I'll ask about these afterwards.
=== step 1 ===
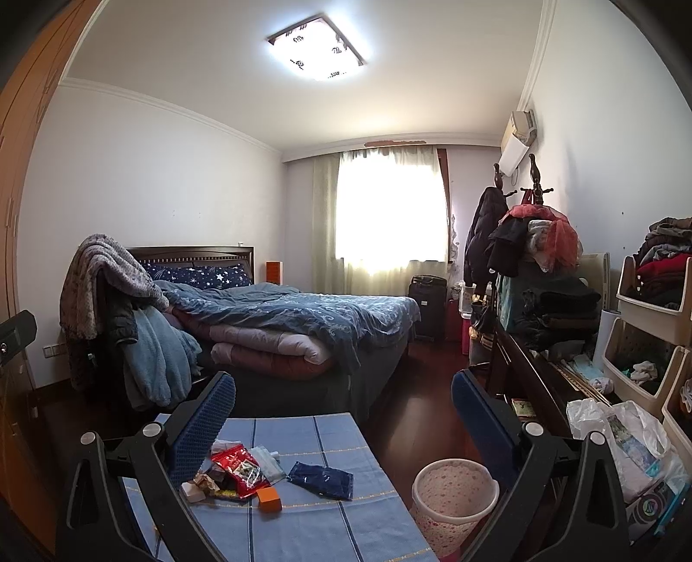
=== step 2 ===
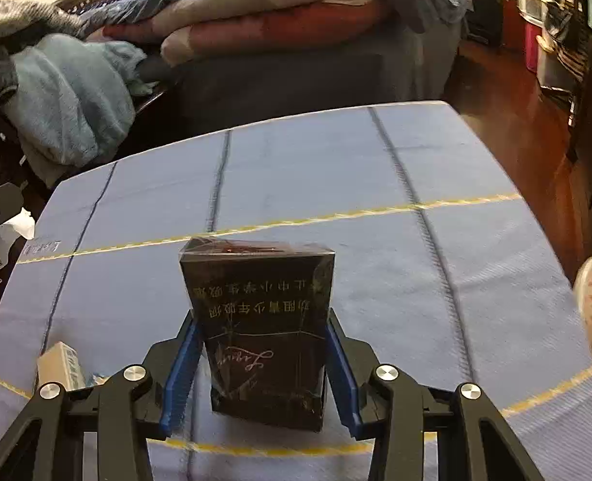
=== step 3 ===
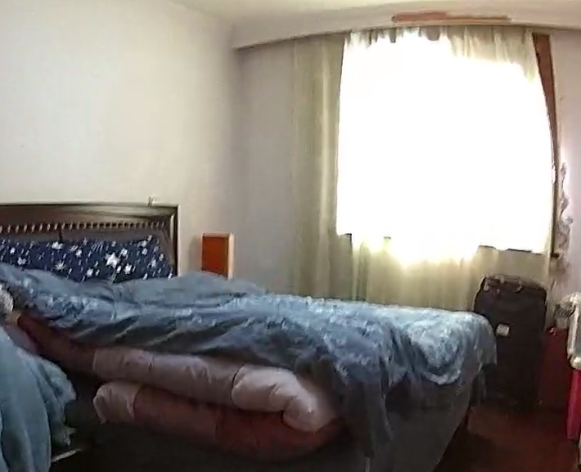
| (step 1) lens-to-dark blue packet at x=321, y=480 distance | 0.426 m. |
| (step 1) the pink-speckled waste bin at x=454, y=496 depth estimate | 0.562 m. |
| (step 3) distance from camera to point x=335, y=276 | 3.584 m. |
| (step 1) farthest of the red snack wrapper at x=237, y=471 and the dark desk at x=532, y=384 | The dark desk. |
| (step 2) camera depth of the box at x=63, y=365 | 0.153 m. |
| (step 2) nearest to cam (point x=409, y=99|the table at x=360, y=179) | The table at x=360, y=179. |
